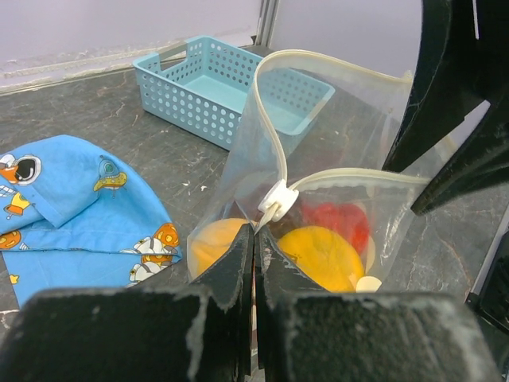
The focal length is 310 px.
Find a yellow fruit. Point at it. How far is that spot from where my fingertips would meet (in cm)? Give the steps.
Where the fingertips would meet: pixel (254, 230), depth ≈ 14.9 cm
Yellow fruit: pixel (319, 251), depth ≈ 22.3 cm
Ahead = object depth - fingertip depth = 22.3 - 14.9 = 7.4 cm
Right of the fingertips ≈ 4.5 cm
Down from the fingertips ≈ 2.4 cm
Total distance = √(ahead² + right² + down²) = √(7.4² + 4.5² + 2.4²) = 9.0 cm
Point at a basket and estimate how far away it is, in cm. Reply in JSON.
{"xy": [199, 95], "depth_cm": 45.9}
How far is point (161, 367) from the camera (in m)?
0.029
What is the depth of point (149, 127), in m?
0.516
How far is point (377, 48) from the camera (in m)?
0.713
